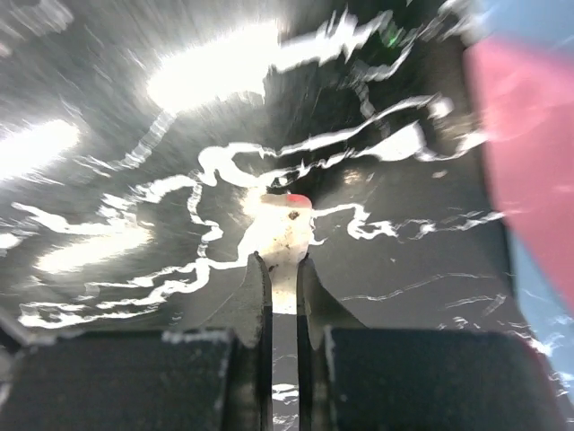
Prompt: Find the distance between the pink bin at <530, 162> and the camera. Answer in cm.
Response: 14 centimeters

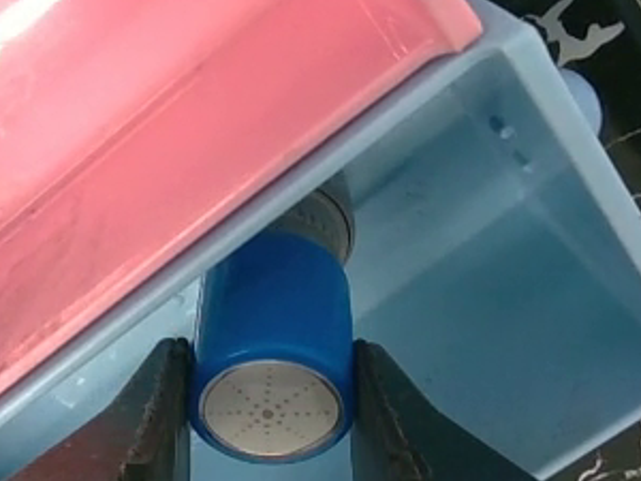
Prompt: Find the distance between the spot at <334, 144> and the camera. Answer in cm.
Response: 11 centimeters

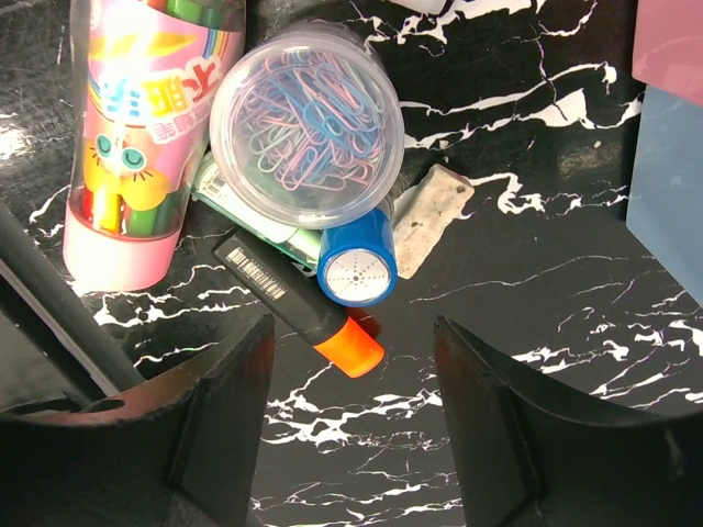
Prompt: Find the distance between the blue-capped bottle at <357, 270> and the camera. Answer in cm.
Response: 14 centimeters

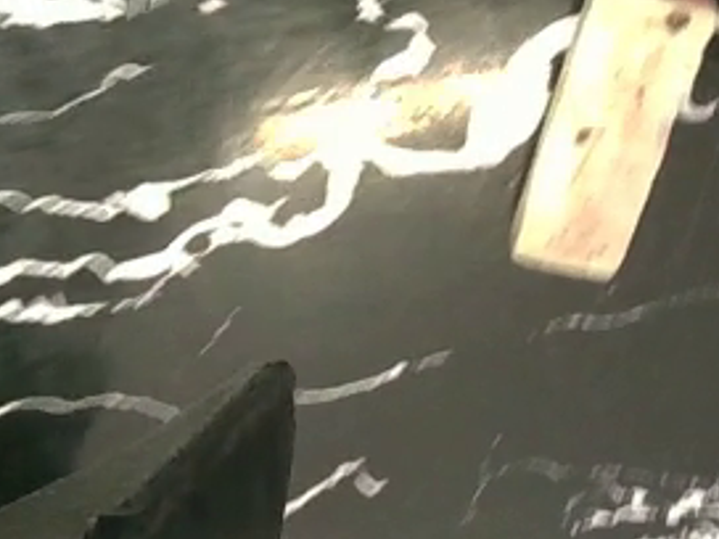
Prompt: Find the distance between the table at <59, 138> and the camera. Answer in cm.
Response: 20 centimeters

